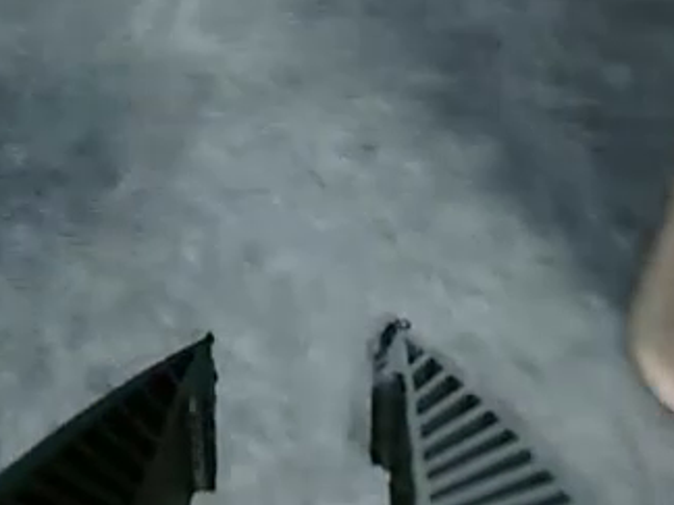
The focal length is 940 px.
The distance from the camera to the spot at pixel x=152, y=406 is 11.7 centimetres.
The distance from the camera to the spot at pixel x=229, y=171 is 19.8 centimetres.
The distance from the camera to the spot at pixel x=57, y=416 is 19.2 centimetres.
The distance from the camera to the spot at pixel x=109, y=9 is 20.1 centimetres.
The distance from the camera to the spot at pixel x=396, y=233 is 19.8 centimetres.
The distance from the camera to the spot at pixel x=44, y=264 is 19.5 centimetres.
